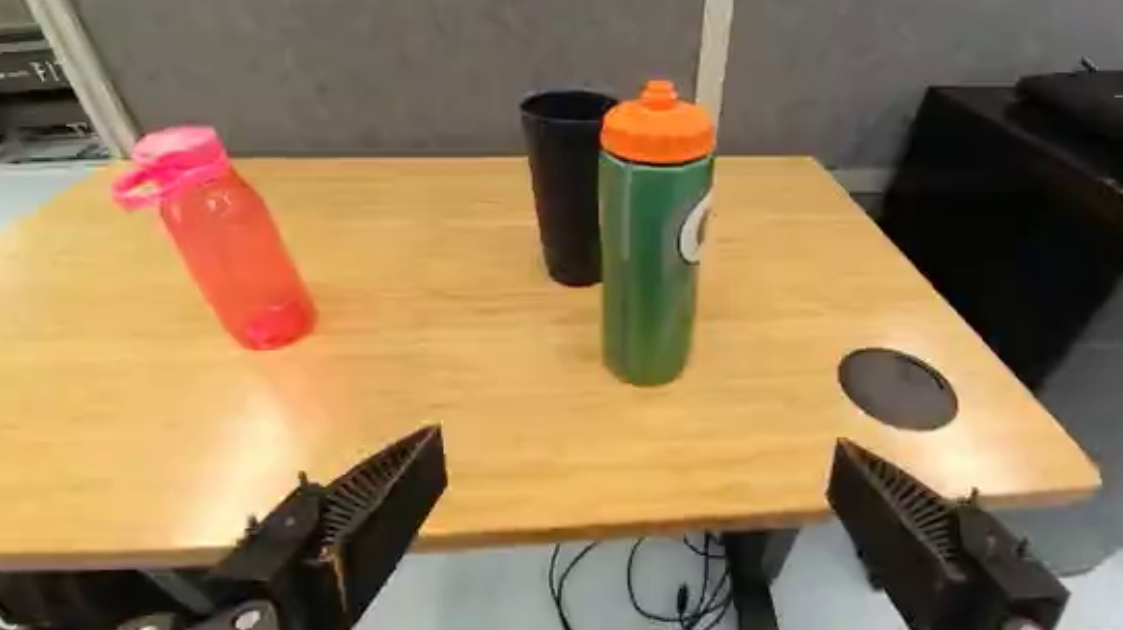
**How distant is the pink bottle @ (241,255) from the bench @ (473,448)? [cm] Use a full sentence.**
The 3D distance between the bench @ (473,448) and the pink bottle @ (241,255) comes to 23 cm.

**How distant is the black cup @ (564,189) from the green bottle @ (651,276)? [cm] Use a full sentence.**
The 3D distance between the green bottle @ (651,276) and the black cup @ (564,189) comes to 15 cm.

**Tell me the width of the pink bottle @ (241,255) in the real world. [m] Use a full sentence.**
Measured across, the pink bottle @ (241,255) comes to 0.07 m.

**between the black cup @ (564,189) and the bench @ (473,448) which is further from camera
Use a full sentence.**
Comparing how far the black cup @ (564,189) and the bench @ (473,448) are from the camera, the farther is the black cup.

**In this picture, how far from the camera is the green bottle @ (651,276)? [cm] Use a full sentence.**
The camera sees the green bottle @ (651,276) at a depth of 33 cm.

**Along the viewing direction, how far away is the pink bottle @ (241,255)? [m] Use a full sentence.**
Relative to the camera, the pink bottle @ (241,255) sits at a depth of 0.36 m.

